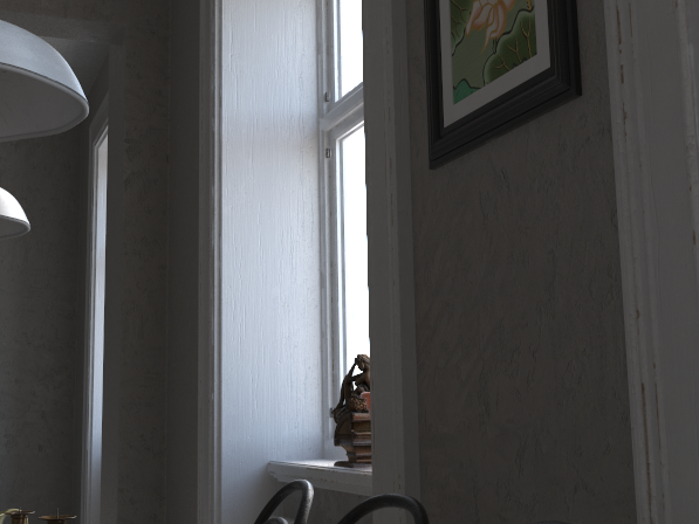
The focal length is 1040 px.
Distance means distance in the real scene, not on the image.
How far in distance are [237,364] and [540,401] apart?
203 centimetres

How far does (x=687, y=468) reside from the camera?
4.31ft

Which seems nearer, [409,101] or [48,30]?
[409,101]

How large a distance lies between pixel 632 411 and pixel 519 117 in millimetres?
575

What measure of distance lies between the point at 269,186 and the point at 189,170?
22.8 inches

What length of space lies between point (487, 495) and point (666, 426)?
55 centimetres

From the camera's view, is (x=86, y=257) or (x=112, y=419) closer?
(x=112, y=419)

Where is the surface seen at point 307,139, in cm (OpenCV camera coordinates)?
(-16, -45, 381)

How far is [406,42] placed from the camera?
2230 millimetres

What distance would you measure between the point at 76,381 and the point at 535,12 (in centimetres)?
601

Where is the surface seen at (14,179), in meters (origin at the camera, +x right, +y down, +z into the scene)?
(-2.34, -0.58, 7.25)

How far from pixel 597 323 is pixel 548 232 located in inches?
7.8

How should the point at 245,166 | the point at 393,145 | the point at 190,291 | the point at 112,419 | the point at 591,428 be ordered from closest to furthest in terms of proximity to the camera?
the point at 591,428 < the point at 393,145 < the point at 245,166 < the point at 190,291 < the point at 112,419

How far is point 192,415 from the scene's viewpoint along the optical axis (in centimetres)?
395

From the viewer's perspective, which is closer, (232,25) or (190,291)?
(232,25)

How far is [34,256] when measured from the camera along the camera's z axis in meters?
7.23

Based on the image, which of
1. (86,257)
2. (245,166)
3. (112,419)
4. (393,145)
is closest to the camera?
(393,145)

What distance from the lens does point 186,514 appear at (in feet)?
13.0

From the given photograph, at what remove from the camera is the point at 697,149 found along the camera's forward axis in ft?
4.32

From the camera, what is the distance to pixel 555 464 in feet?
5.39

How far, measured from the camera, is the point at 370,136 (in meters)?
2.33

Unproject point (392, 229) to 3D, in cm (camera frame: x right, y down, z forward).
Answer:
(9, -7, 219)

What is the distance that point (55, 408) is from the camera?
7142 millimetres
